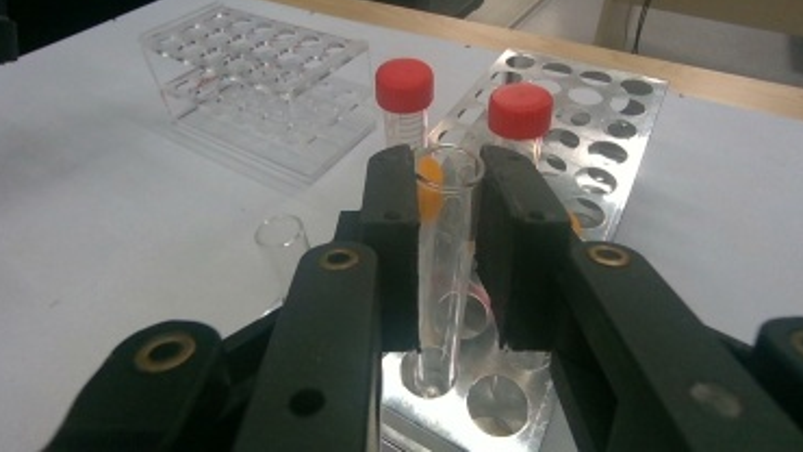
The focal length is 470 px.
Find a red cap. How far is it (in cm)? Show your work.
Location: (404, 79)
Edges: (376, 85), (432, 85)
Size in the image = 432 - 376 = 56 px
True size ≈ 2.0 cm
Depth = focal length * true size / size in the image = 470 * 2.0 / 56 = 16.8 cm
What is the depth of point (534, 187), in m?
0.088
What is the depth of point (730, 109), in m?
0.386
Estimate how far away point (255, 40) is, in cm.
34.5
